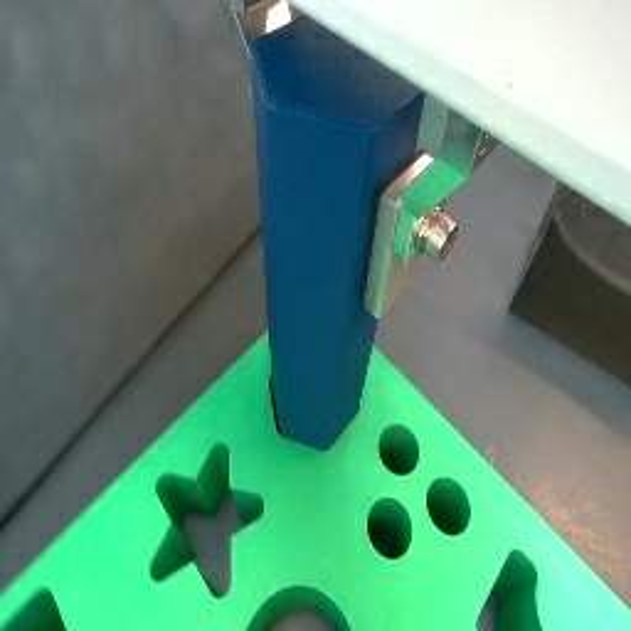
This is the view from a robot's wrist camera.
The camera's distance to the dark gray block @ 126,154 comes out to 28.1 cm.
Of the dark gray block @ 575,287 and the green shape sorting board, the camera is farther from the dark gray block.
